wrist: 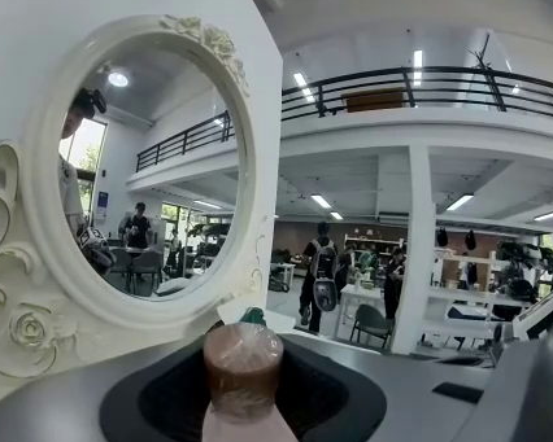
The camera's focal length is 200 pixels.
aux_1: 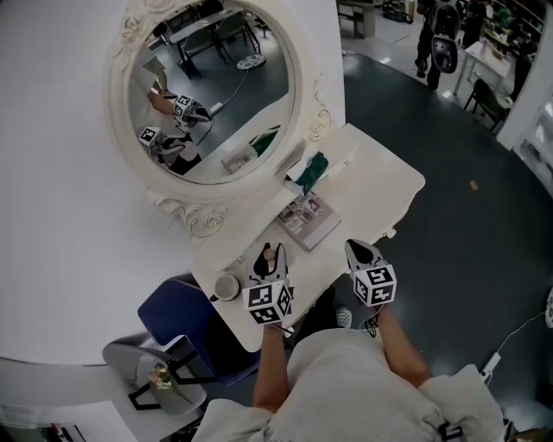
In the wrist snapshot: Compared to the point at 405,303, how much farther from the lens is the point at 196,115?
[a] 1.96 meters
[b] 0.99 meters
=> [a]
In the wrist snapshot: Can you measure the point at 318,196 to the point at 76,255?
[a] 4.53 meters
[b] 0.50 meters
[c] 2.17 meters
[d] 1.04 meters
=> [a]
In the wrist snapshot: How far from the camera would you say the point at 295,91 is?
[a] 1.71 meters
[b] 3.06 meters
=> [b]
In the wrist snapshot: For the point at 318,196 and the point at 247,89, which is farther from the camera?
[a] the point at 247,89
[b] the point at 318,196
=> [b]
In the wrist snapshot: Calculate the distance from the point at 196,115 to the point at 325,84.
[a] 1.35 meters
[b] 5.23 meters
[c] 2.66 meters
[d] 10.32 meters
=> [c]
